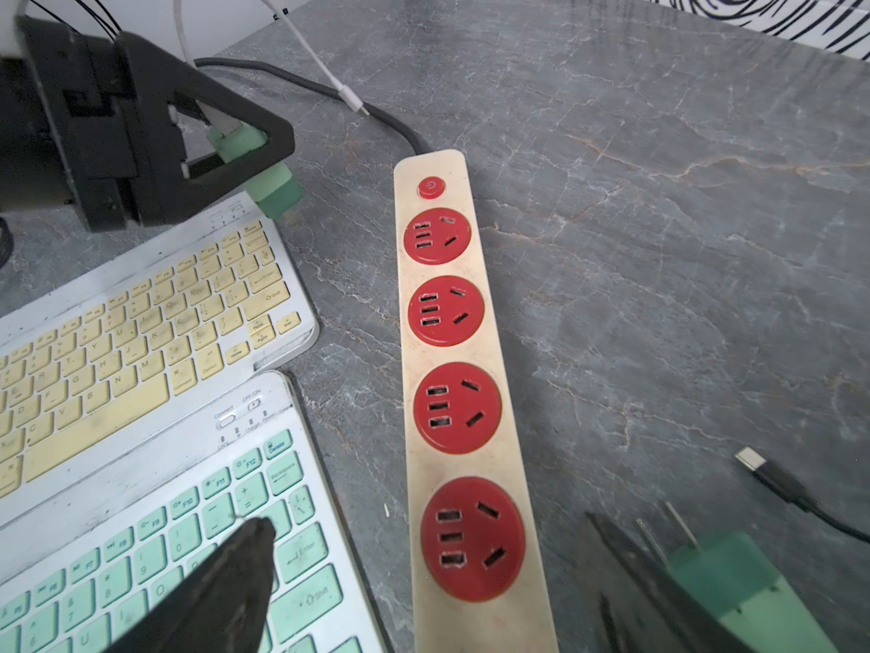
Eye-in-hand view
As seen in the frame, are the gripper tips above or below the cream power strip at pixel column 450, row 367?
below

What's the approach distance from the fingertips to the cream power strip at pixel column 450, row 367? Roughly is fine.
7 cm

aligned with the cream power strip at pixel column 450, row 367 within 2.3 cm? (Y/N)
Y

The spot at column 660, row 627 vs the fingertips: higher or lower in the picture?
lower

